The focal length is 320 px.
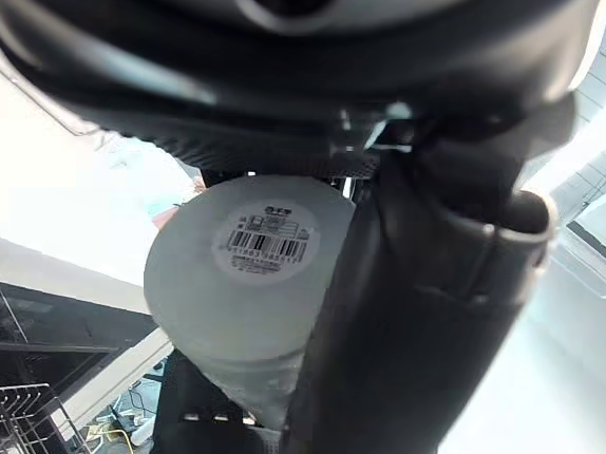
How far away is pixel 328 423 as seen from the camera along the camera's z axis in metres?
0.061

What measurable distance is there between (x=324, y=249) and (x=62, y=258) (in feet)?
0.985

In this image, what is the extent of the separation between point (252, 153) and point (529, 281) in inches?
2.29

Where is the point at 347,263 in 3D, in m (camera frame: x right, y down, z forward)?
(0.008, 0.007, 0.058)

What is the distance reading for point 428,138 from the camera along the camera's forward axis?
51 mm

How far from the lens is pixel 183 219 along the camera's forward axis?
0.103 meters

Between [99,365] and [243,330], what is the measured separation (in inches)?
25.31

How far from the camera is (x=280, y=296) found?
83mm

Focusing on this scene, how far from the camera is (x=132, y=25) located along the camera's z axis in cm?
4.6

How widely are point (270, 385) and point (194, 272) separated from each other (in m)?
0.037

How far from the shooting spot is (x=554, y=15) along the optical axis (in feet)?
0.131

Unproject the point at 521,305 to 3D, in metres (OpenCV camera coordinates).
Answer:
(0.036, 0.013, 0.049)

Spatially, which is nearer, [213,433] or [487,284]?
[487,284]

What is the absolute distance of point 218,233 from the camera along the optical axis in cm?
9.7

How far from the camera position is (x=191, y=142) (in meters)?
0.067

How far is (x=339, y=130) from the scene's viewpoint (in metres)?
0.055

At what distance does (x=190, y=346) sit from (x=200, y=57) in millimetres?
64

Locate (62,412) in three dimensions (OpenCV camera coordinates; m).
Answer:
(-0.420, 0.326, 0.568)

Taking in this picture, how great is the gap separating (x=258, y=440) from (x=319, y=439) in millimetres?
54

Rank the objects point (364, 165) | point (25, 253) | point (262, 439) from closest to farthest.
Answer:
point (364, 165), point (262, 439), point (25, 253)

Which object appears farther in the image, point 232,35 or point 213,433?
point 213,433

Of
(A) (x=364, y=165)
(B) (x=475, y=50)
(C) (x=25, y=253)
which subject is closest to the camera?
(B) (x=475, y=50)
